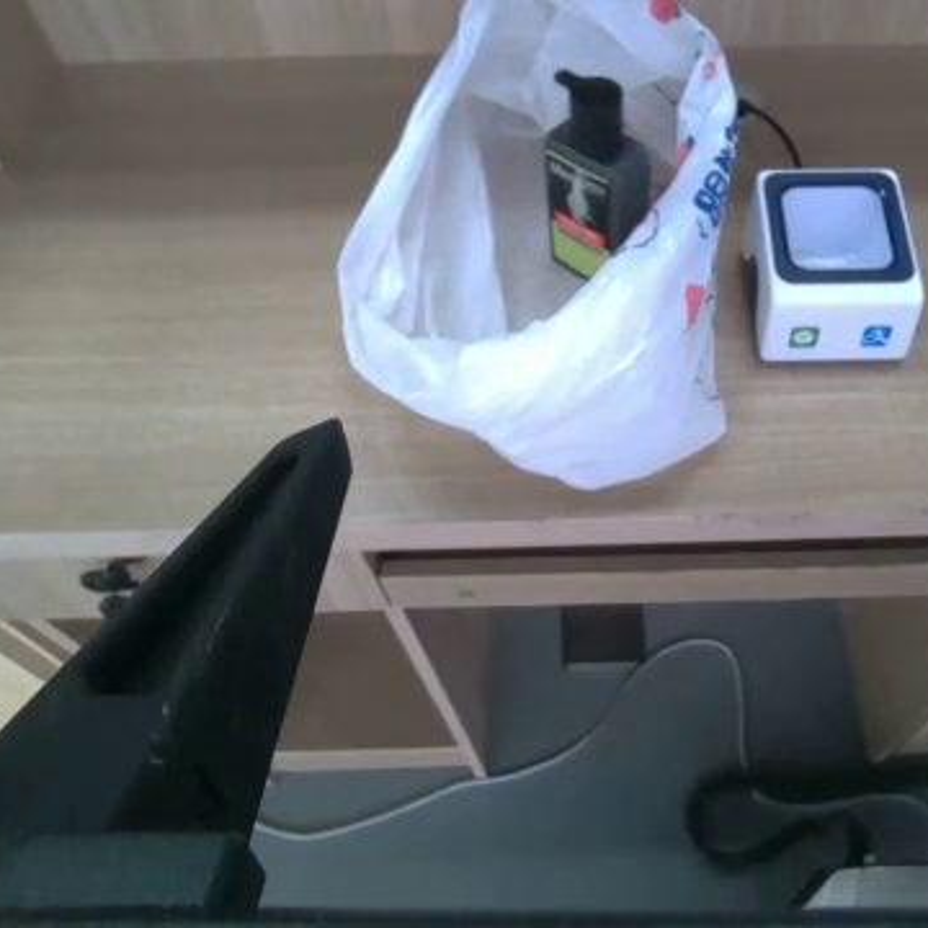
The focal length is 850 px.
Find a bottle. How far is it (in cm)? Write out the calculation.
Pixel: (599, 166)
Opposite edges: (547, 174), (648, 174)
Size in the image = 648 − 547 = 101 px
Actual size ≈ 6.3 cm
Depth = focal length × actual size ÷ size in the image = 850 × 6.3 ÷ 101 = 53.0 cm
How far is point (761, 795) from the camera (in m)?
1.078
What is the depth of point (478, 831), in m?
1.055
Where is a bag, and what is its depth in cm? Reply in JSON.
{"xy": [558, 362], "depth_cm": 42.5}
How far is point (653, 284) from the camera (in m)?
0.446
